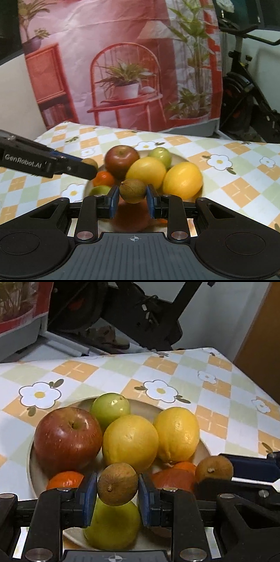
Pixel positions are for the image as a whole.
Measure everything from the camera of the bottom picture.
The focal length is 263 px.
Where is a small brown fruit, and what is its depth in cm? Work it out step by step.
Position in the image: (117, 484)
Endpoints: (117, 463), (117, 506)
Apparent size = 506 − 463 = 43 px
Real size ≈ 2.6 cm
Depth = focal length × real size ÷ apparent size = 263 × 2.6 ÷ 43 = 15.9 cm
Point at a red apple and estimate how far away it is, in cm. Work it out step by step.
Position in the image: (68, 440)
Endpoints: (33, 447), (102, 433)
Apparent size = √((102 − 33)² + (447 − 433)²) = 70 px
Real size ≈ 6.4 cm
Depth = focal length × real size ÷ apparent size = 263 × 6.4 ÷ 70 = 24.0 cm
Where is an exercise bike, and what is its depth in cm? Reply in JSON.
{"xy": [139, 295], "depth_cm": 90.1}
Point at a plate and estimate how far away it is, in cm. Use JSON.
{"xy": [33, 459], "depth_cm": 23.5}
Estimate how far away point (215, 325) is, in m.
1.28
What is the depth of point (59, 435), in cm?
21.9
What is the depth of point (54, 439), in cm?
21.7
